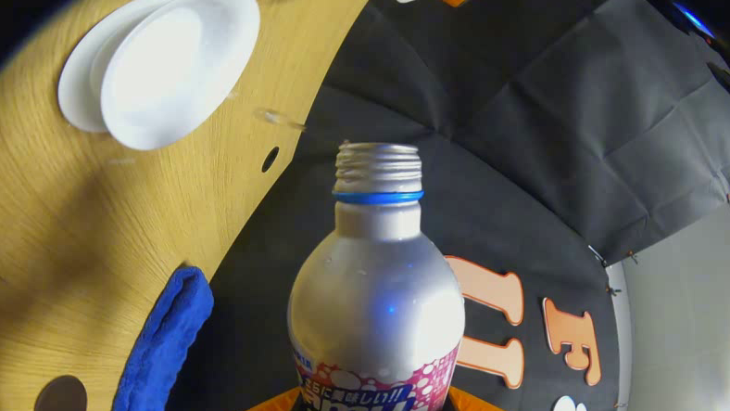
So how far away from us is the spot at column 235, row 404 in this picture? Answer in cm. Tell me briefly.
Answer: The spot at column 235, row 404 appears at a camera distance of 33.0 cm.
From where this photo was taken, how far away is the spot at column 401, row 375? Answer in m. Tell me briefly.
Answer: In this image, the depth of the spot at column 401, row 375 is roughly 0.075 m.
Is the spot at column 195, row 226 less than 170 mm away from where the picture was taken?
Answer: No
